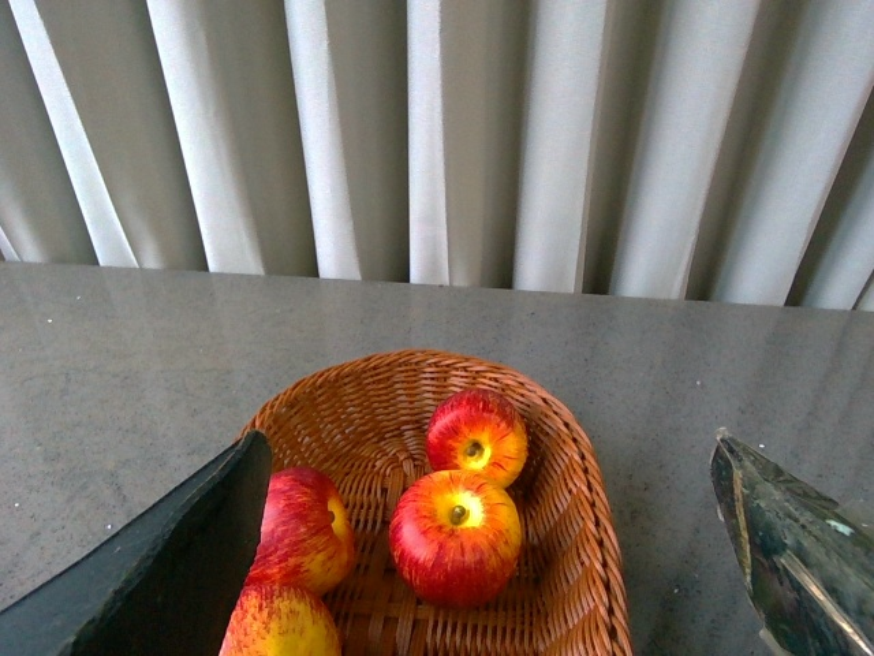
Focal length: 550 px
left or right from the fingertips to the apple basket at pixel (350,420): left
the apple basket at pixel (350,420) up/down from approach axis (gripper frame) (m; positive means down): 0.199
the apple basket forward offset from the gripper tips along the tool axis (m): 0.258
